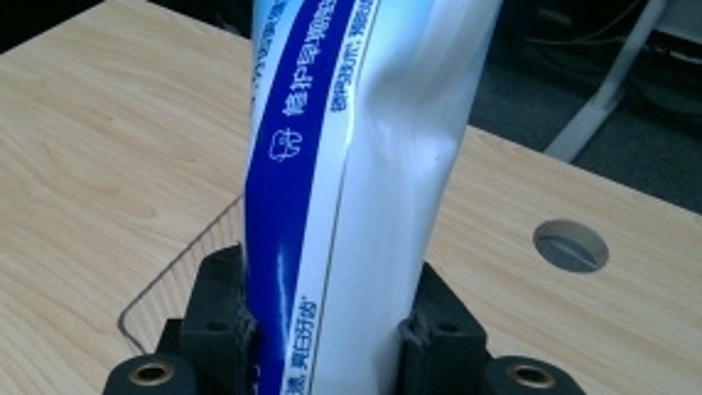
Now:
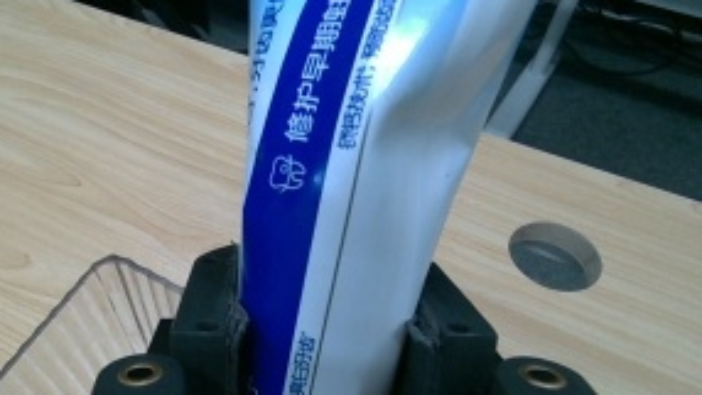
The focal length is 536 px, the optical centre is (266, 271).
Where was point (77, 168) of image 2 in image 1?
[192, 148]
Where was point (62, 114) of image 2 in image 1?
[181, 106]
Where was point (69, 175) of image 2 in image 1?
[186, 153]
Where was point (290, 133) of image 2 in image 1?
moved
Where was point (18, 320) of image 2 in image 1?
[149, 254]
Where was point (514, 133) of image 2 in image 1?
[569, 164]
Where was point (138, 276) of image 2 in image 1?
hidden
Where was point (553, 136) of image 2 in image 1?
[608, 170]
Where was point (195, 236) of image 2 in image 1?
hidden
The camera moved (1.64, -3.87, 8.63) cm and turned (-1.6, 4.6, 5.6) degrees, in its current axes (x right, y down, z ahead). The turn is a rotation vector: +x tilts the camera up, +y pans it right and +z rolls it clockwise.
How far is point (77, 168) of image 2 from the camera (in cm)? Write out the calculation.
Match in image 1: (192, 148)
Lens distortion: small
With the camera's turn undone = (192, 148) rotated by (1.6, -4.6, -5.6) degrees = (134, 140)
Shift in x = 134 - 77 = 57 px
Pixels from centre = 134 - 266 = -132 px
Depth = (focal length · move right - pixels from centre · move ahead) / shift = (536 · 1.64 - (-132) · 8.63) / 57 = (879.04 - (-1139.16)) / 57 = 2018.2 / 57 = 35.4 cm
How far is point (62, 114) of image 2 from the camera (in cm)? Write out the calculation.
Match in image 1: (181, 106)
Lens distortion: small
With the camera's turn undone = (181, 106) rotated by (1.6, -4.6, -5.6) degrees = (118, 98)
Shift in x = 118 - 62 = 56 px
Pixels from centre = 118 - 266 = -148 px
Depth = (focal length · move right - pixels from centre · move ahead) / shift = (536 · 1.64 - (-148) · 8.63) / 56 = (879.04 - (-1277.24)) / 56 = 2156.28 / 56 = 38.5 cm
